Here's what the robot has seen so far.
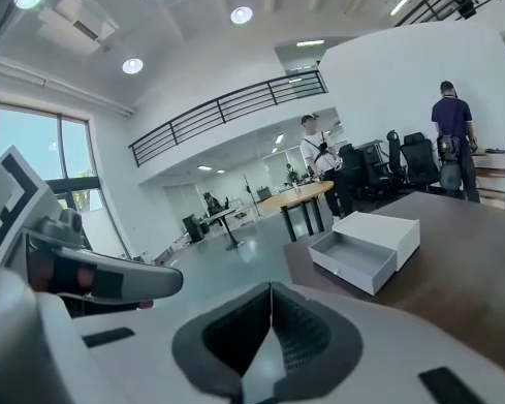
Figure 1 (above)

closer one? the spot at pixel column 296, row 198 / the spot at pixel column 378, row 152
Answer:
spot at pixel column 296, row 198
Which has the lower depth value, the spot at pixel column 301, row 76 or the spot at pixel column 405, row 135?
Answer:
spot at pixel column 405, row 135
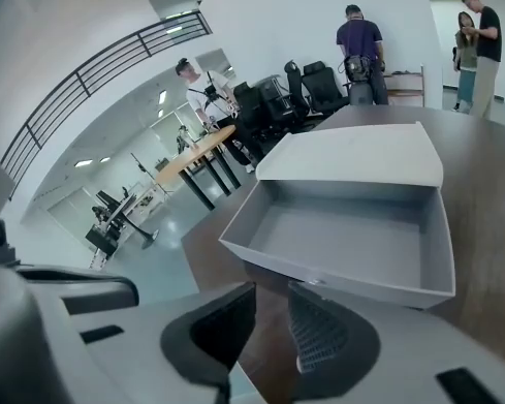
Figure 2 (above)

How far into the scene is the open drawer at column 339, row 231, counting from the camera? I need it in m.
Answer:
0.19
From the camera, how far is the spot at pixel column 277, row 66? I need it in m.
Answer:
2.37
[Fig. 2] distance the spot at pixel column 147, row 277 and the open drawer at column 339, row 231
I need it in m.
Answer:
2.50
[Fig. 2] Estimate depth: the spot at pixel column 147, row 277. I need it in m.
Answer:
1.85
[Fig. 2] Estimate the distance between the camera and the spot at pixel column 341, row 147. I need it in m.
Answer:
0.21
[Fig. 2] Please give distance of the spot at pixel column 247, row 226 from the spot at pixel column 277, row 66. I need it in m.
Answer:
3.36
